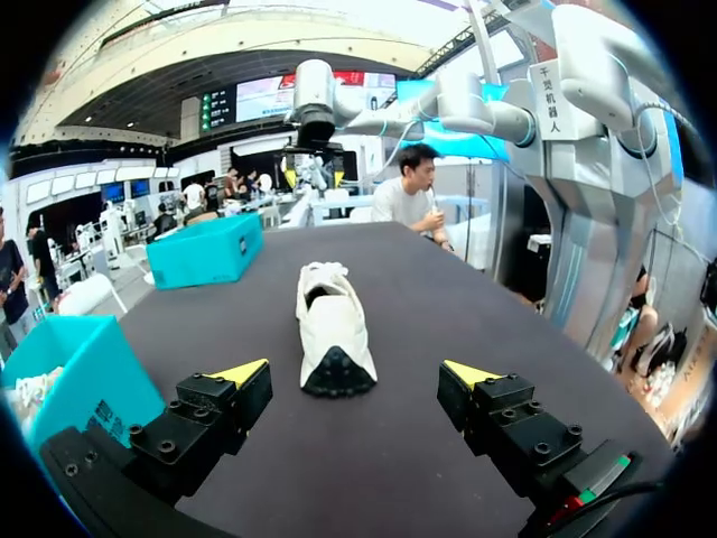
estimated depth of the spot at column 235, row 98 (m): 4.59
measured depth of the spot at column 301, row 259 (m): 0.72
depth to the spot at column 198, row 164 (m): 5.50
which farther the spot at column 271, row 124 vs the spot at column 382, row 83: spot at column 271, row 124
depth reading for the spot at column 231, row 220 (m): 0.84
the spot at column 279, row 379 observed depth (m): 0.28
range the spot at column 382, row 83 to the spot at column 271, row 124 (m): 3.33
estimated 3D distance, the spot at column 198, row 164 to the spot at column 279, row 379 (m): 7.86
